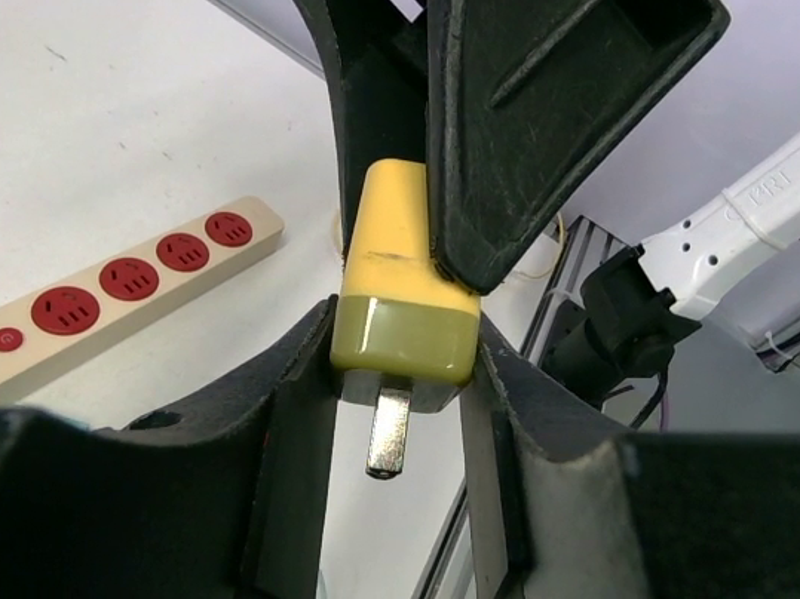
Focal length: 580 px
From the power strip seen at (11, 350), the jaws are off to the right as seen in the photo.
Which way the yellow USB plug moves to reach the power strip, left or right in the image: left.
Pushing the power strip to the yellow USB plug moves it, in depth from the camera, closer
